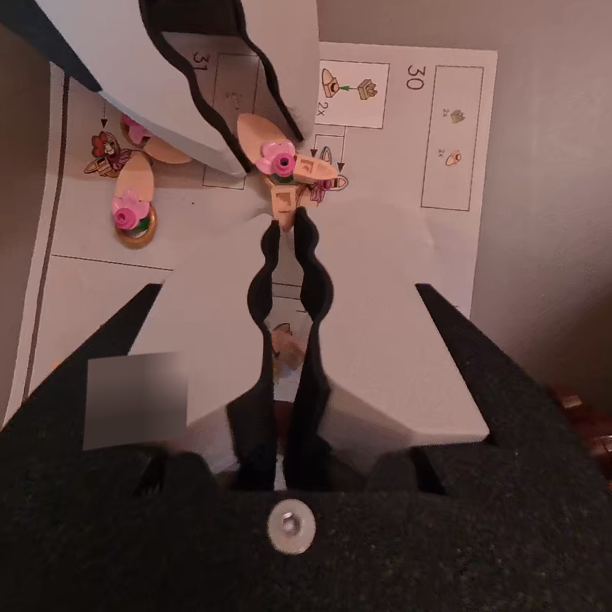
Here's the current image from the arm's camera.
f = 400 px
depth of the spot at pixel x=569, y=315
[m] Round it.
Somewhere near 0.15 metres.
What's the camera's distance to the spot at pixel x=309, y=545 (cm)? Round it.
5 centimetres from the camera.
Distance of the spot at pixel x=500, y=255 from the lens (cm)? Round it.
The depth is 15 centimetres.
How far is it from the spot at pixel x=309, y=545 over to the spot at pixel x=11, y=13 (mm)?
I get 138 millimetres.
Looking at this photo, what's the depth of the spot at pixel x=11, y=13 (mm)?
It's 94 millimetres away.
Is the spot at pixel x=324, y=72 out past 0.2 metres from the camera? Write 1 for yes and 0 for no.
0
